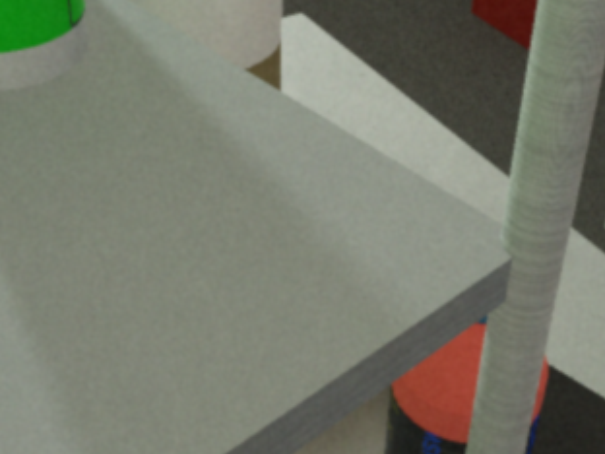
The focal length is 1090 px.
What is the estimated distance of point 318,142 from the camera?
0.37m

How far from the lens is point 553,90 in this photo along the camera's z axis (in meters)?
0.29

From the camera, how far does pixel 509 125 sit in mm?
1971

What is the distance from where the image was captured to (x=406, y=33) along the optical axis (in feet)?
7.34

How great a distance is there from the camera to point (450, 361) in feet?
1.38

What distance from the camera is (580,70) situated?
281 millimetres
